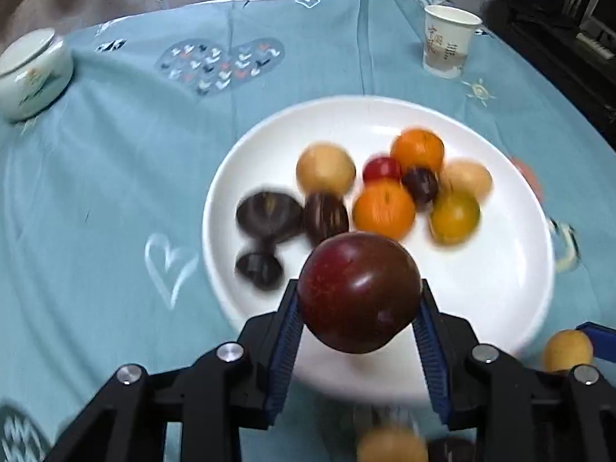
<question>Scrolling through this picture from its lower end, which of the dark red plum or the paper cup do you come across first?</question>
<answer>The dark red plum.</answer>
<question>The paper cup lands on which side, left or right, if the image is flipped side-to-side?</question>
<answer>Left.</answer>
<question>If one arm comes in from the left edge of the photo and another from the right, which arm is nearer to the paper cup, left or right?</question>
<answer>Right.</answer>
